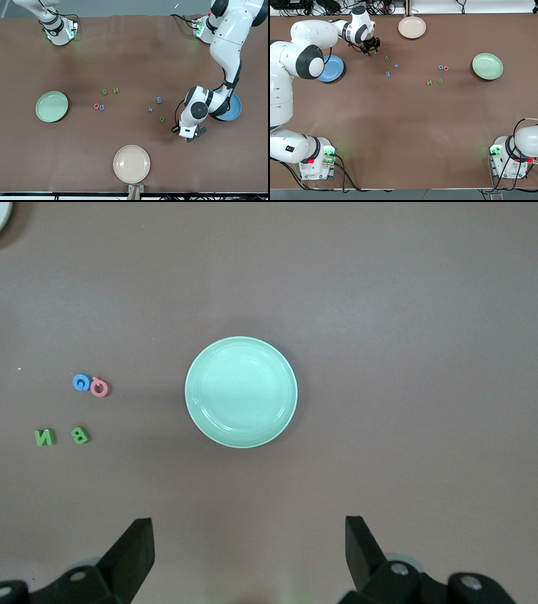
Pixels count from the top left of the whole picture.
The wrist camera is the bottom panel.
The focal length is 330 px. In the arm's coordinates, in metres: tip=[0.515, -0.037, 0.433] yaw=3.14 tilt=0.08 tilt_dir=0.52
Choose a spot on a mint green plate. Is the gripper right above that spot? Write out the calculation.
Mint green plate: pixel (241, 392)
Going straight down, the gripper lands at: (278, 400)
Gap right in the image ≈ -0.067 m
Gap up in the image ≈ 0.014 m
Image right, in the arm's axes = (cos(yaw), sin(yaw)) = (cos(3.14), sin(3.14)) = (-1.000, 0.002)
Image up, in the arm's axes = (-sin(yaw), cos(yaw)) = (-0.002, -1.000)
Move = gap right · image right + gap up · image up = -0.067 · (-1.000, 0.002) + 0.014 · (-0.002, -1.000) = (0.067, -0.014) m
Goal = tip + move = (0.515, -0.037) + (0.067, -0.014) = (0.582, -0.051) m
Distance to move = √(0.067² + (-0.014)²) = 0.068 m
Lined up (within 0.02 m)? 0.068 ≥ 0.02, so no
